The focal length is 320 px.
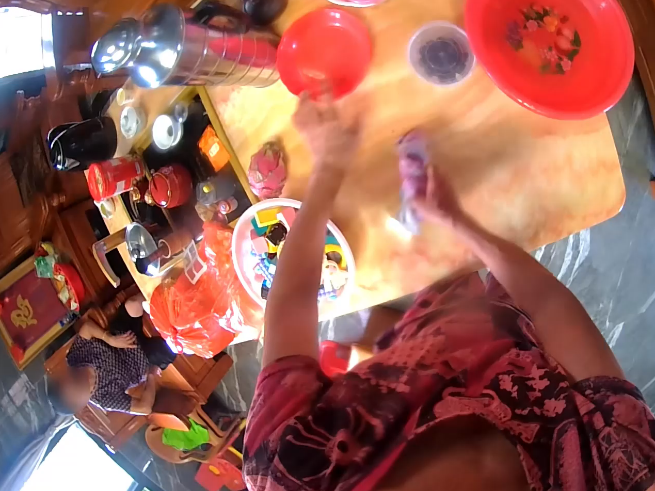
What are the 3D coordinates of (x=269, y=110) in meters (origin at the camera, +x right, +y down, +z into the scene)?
(-0.133, -0.286, 0.635)

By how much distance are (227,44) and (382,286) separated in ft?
1.900

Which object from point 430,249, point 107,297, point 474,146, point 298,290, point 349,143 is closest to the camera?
point 298,290

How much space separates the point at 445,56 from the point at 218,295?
2.538ft

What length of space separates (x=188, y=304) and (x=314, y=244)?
1.949 ft

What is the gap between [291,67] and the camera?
1.807 ft

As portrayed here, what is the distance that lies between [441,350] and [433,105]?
0.432 m

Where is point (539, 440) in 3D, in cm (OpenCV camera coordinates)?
(15.1, 15.1, 16.5)

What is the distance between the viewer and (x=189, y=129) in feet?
2.417

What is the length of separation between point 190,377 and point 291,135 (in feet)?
5.551

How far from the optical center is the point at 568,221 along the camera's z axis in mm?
511

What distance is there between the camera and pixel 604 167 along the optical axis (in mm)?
441

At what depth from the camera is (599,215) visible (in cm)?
48.5

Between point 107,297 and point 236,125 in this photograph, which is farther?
point 107,297

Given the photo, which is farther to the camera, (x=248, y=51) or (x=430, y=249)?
(x=430, y=249)

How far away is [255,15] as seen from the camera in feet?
1.710

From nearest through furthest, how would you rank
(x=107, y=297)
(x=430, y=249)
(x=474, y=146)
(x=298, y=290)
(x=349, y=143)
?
(x=298, y=290), (x=349, y=143), (x=474, y=146), (x=430, y=249), (x=107, y=297)

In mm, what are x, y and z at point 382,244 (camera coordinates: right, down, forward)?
(119, -2, 687)

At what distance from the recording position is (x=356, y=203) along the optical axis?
26.29 inches

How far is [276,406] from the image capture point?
0.885ft

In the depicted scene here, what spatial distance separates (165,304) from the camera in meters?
0.887

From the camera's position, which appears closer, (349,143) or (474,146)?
(349,143)

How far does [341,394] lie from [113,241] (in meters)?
0.906
